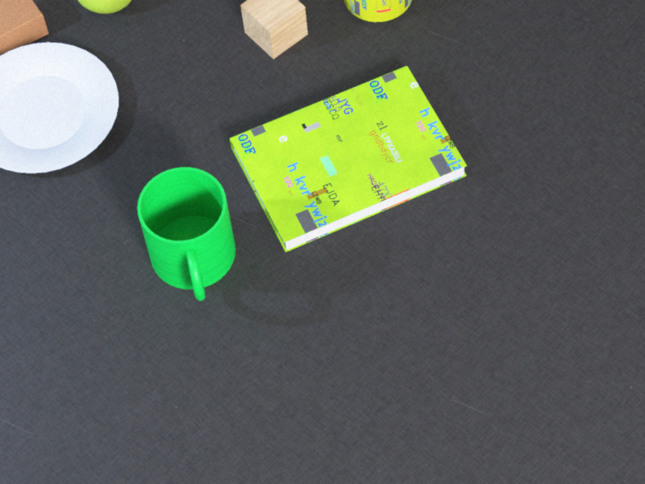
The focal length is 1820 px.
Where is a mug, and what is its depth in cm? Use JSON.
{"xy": [185, 218], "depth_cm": 188.1}
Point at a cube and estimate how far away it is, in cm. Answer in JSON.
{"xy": [274, 23], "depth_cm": 194.4}
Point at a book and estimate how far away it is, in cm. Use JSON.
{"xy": [347, 158], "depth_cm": 188.8}
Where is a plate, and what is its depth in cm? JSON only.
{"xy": [52, 106], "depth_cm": 196.1}
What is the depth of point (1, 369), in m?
1.809
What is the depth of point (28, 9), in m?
1.989
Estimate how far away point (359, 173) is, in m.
1.878
